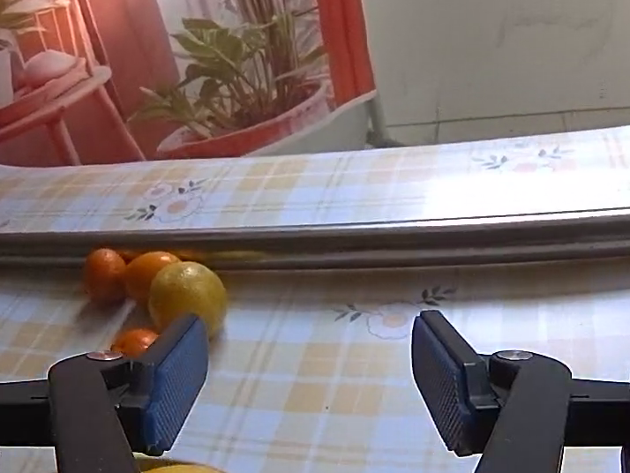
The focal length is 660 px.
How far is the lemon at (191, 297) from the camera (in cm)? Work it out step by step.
Actual size ≈ 4.5 cm
Edge pixels: (149, 293), (227, 302)
Size in the image = √((227 - 149)² + (302 - 293)²) = 79 px
Depth = focal length × actual size / size in the image = 660 × 4.5 / 79 = 37.6 cm
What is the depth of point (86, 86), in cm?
103.4
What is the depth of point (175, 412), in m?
0.11
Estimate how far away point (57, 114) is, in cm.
101.5
